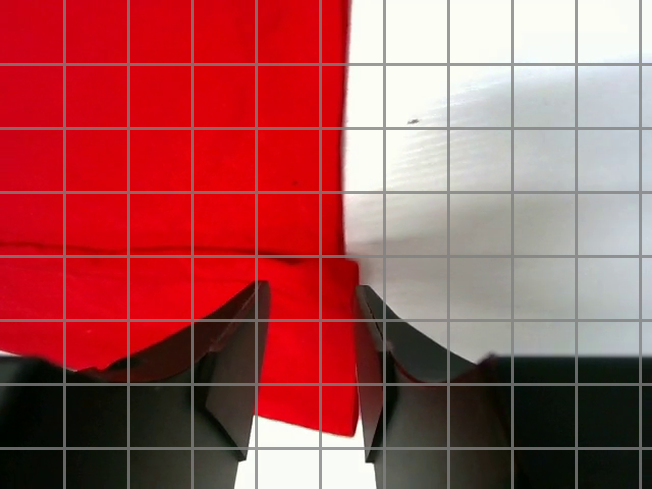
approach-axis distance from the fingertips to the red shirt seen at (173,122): 10 cm.
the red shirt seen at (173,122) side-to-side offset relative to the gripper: Left: 7 cm.
